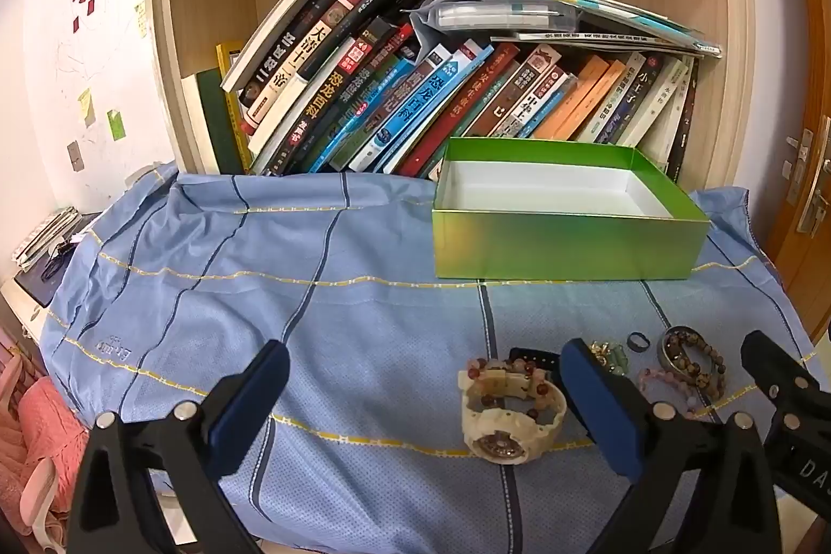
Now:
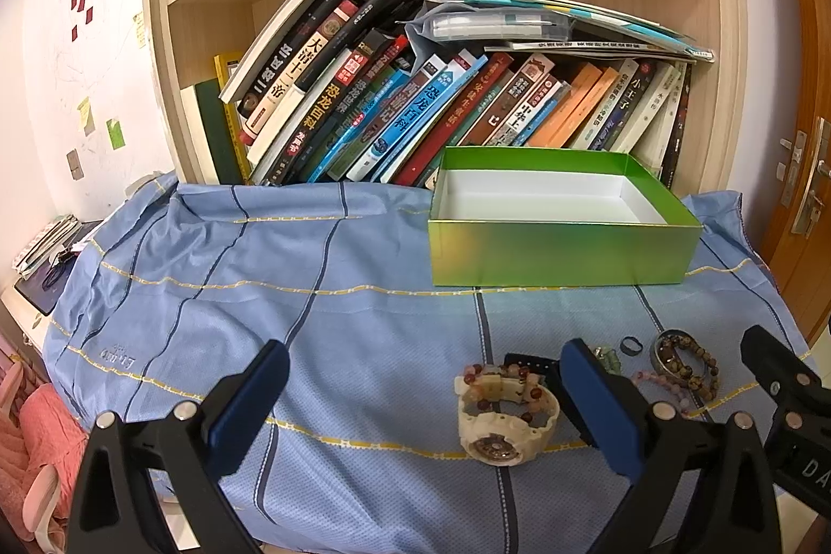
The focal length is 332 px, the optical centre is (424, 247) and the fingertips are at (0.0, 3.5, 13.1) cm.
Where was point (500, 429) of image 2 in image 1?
[505, 426]
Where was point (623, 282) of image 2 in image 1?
[629, 277]
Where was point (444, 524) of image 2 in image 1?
[445, 525]
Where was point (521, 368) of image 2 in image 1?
[526, 363]
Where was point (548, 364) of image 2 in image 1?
[554, 359]
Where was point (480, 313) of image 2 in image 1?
[485, 306]
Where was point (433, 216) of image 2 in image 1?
[437, 206]
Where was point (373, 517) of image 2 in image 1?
[371, 517]
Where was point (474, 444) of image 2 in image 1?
[479, 441]
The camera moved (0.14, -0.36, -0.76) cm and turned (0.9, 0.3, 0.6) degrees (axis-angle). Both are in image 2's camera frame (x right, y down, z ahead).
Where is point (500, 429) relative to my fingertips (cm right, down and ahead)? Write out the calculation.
Match in image 1: (505, 426)
Lens distortion: too large to triangulate
Estimated depth ≈ 15.7 cm
Right of the camera ≈ 4.1 cm
Down from the camera ≈ 9.9 cm
From the fingertips = (right, down, depth) - fingertips = (4.1, 9.9, 15.7) - (0.0, 3.5, 13.1) = (4.1, 6.4, 2.6) cm
Would the fingertips close on that exact spot? no
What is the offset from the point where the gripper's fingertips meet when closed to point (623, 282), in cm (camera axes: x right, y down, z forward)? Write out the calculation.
Match in image 1: (629, 277)
Lens distortion: too large to triangulate
Estimated depth ≈ 28.3 cm
Right of the camera ≈ 19.7 cm
Down from the camera ≈ 3.5 cm
From the fingertips = (right, down, depth) - fingertips = (19.7, 3.5, 28.3) - (0.0, 3.5, 13.1) = (19.7, 0.0, 15.2) cm
Would the fingertips close on that exact spot? no
